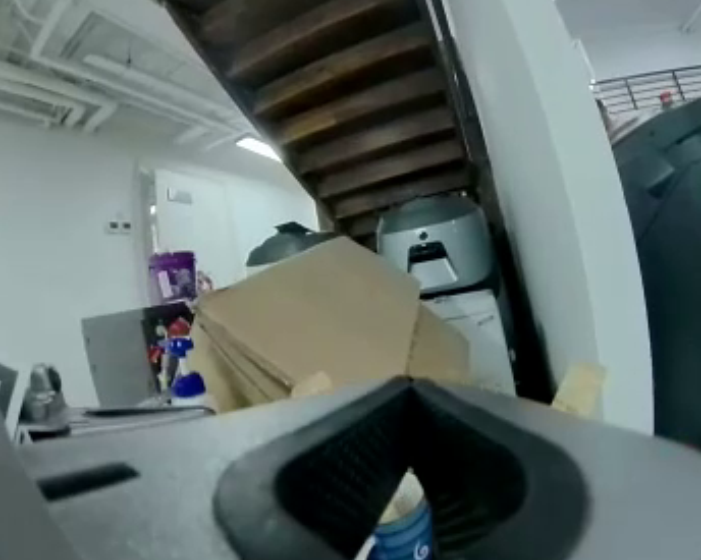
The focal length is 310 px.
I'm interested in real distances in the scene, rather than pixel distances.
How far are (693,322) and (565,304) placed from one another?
28.2 centimetres

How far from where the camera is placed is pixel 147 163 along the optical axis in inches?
94.45

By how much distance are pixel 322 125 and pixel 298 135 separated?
0.19 metres

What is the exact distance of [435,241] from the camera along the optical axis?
4.025ft

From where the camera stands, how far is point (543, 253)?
77.3cm

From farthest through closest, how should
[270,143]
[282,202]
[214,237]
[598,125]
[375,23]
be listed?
[282,202] > [214,237] > [270,143] > [375,23] > [598,125]

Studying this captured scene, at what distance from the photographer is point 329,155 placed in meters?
2.04

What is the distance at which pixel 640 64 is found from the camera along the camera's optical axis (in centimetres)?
330.4

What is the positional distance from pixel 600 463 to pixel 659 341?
0.71 m

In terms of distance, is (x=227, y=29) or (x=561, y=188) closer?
(x=561, y=188)

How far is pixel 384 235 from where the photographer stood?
1388mm

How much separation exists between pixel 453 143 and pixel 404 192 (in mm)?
547

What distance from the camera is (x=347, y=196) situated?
2.44 meters

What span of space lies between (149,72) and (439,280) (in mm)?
2271

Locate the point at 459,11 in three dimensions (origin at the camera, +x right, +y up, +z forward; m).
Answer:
(0.461, 1.266, 1.054)

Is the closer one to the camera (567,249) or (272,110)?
(567,249)

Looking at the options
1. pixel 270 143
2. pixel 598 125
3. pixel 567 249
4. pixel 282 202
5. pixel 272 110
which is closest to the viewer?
pixel 598 125

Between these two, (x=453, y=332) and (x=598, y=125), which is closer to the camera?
(x=598, y=125)

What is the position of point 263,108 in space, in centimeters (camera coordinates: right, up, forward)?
(-56.8, 102.1, 172.5)

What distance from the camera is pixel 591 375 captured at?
0.628ft

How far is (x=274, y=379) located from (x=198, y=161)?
310.4cm

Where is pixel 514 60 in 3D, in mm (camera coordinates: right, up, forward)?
(312, 437, 456)

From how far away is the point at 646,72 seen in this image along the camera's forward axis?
130.27 inches
